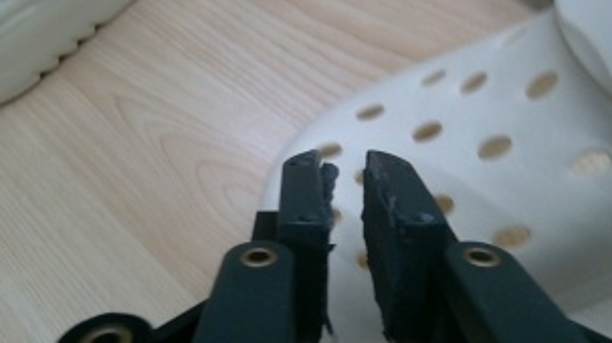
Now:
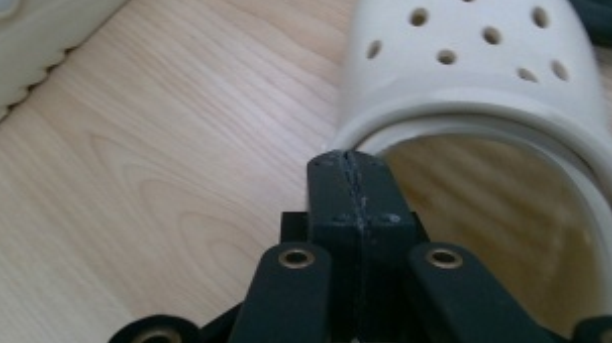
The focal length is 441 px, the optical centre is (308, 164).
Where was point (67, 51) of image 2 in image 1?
[97, 26]
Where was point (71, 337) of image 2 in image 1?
[90, 273]
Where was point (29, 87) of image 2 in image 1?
[61, 57]
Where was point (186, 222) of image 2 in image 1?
[203, 170]
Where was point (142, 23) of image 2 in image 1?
[167, 2]
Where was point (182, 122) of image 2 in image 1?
[202, 84]
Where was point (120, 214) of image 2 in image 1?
[141, 164]
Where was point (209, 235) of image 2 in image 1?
[224, 180]
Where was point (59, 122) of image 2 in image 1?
[87, 87]
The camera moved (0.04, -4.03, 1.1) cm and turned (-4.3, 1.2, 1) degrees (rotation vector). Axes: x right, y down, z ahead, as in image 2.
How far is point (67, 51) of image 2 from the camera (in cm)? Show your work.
In image 1: (97, 26)
Lens distortion: small
Without the rotation = (97, 26) rotated by (4.3, -1.2, -1) degrees = (77, -9)
Disparity in y = -9 − 51 = -60 px
Pixels from centre = -9 − 164 = -173 px
Depth = (focal length × move down − pixels from centre × move ahead) / disparity = (441 × (-4.03) − (-173) × 1.1) / (-60) = (-1777.23 − (-190.3)) / (-60) = -1586.93 / (-60) = 26.4 cm
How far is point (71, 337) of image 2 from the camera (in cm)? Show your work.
In image 1: (90, 273)
Lens distortion: small
Without the rotation = (90, 273) rotated by (4.3, -1.2, -1) degrees = (84, 243)
Disparity in y = 243 − 337 = -94 px
Pixels from centre = 243 − 164 = 79 px
Depth = (focal length × move down − pixels from centre × move ahead) / disparity = (441 × (-4.03) − 79 × 1.1) / (-94) = (-1777.23 − 86.9) / (-94) = -1864.13 / (-94) = 19.8 cm
